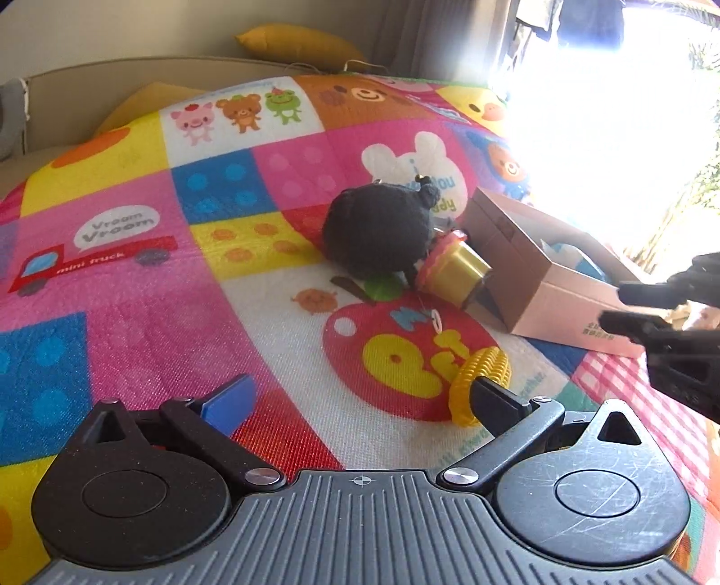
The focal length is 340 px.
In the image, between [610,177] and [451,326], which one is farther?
[610,177]

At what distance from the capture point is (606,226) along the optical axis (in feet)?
5.636

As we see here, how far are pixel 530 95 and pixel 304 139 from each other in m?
2.909

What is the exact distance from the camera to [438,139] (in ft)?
1.428

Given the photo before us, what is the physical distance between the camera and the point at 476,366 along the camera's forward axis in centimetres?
17.0

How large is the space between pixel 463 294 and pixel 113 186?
1.183 feet

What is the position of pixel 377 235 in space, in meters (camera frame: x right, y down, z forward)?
(0.012, -0.046, 0.249)

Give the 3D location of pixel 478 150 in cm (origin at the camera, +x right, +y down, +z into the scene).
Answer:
(17.9, -22.3, 45.8)

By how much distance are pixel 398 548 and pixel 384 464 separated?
0.336 ft

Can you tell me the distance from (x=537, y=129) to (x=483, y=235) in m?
2.755

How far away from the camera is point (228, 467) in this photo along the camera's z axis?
0.063 m

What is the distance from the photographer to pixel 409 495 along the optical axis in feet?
0.181

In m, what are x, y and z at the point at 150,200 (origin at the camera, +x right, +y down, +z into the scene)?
(-0.213, -0.098, 0.283)

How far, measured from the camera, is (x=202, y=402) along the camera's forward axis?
0.095 m

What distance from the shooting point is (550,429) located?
0.078m

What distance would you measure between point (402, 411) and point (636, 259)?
1.879 meters

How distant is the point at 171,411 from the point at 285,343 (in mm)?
106

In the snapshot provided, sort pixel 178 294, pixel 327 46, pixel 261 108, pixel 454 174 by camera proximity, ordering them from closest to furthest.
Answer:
1. pixel 178 294
2. pixel 261 108
3. pixel 454 174
4. pixel 327 46

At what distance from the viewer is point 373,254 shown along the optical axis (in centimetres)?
25.5

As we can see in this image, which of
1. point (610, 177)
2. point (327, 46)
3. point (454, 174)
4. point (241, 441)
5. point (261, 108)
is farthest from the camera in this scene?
point (610, 177)

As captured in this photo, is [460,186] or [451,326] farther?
[460,186]

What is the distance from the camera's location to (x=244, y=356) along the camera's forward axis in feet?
0.563

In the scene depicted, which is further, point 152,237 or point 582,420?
point 152,237
